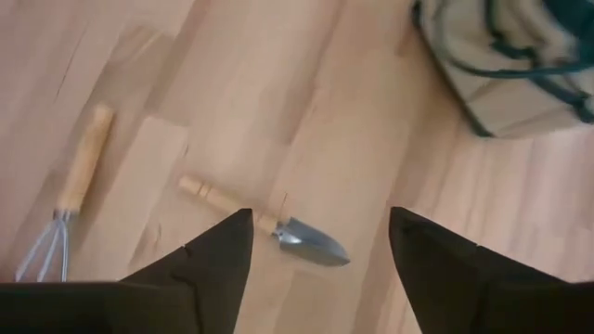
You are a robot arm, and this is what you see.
### Relative to the gripper's fingertips, which is farther away, the pale turned wooden tool handle seen at (197, 186) or the bag seen at (512, 45)?
A. the pale turned wooden tool handle
B. the bag
B.

### In terms of the image's left and right, which way does the pale turned wooden tool handle seen at (197, 186) go to reach the trowel seen at (303, 241)?
A. left
B. right
B.

### If the trowel seen at (303, 241) were slid to the pale turned wooden tool handle seen at (197, 186), which way would it move in the image, down or up?
A. down
B. up
B.

